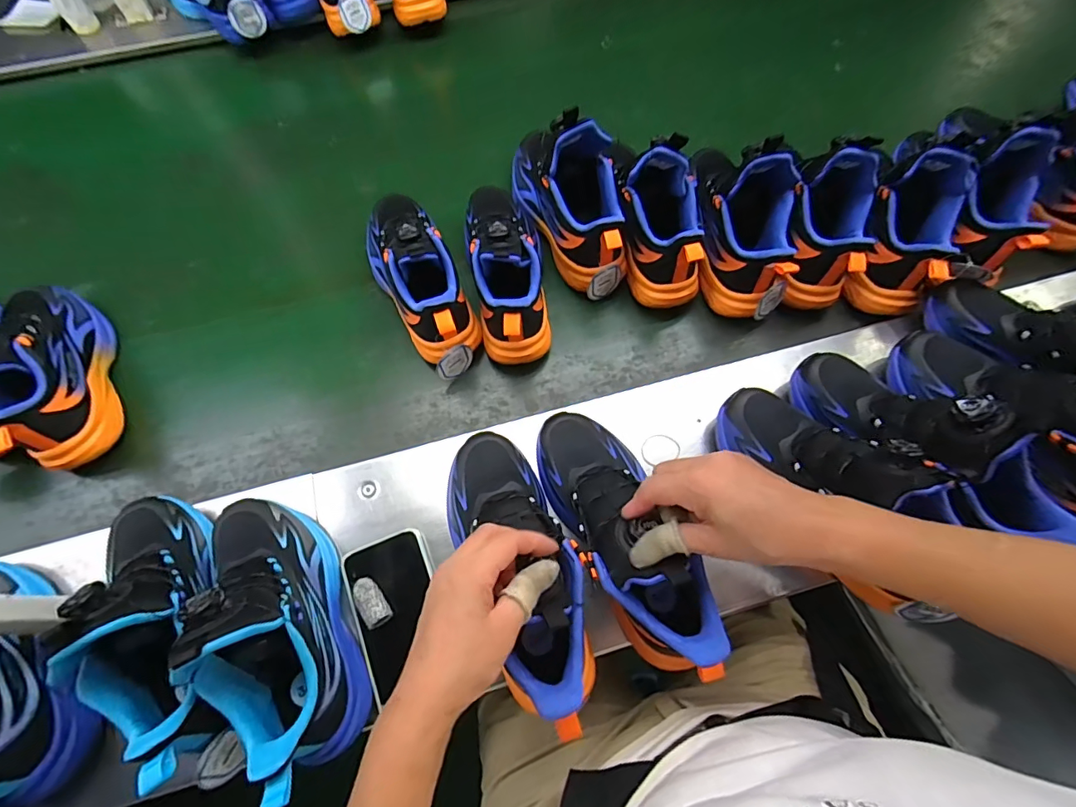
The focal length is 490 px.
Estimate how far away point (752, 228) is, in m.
0.517
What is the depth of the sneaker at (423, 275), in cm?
55.5
